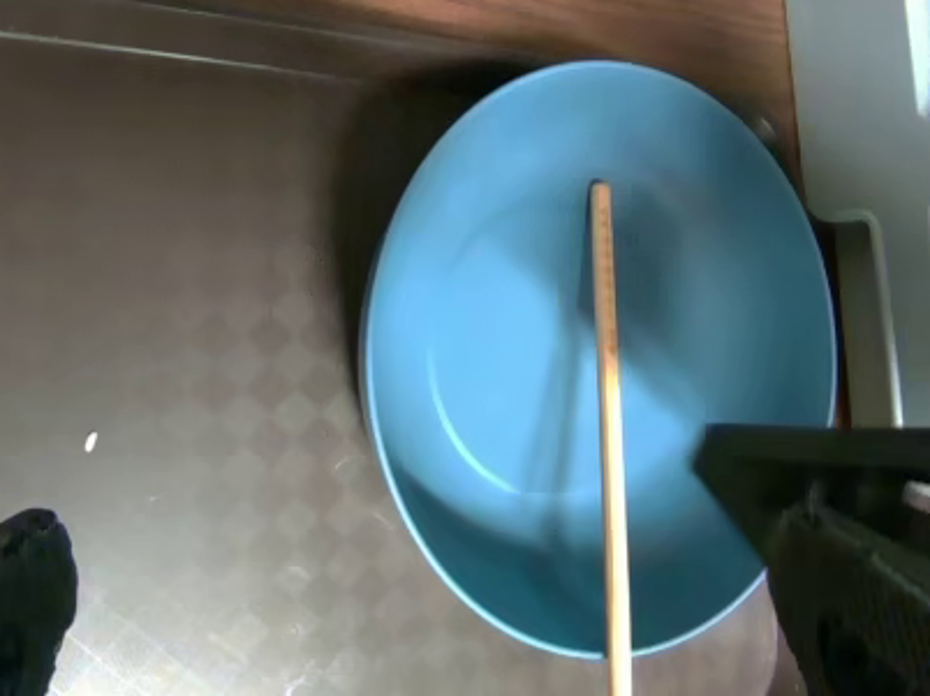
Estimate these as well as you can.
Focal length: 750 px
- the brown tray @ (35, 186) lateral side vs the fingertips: left
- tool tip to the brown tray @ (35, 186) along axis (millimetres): 147
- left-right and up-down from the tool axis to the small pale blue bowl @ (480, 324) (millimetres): right: 25, down: 68
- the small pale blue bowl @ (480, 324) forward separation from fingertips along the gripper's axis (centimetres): 17.8
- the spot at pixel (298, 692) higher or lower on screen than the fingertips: lower
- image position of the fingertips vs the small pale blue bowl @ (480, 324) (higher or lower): lower
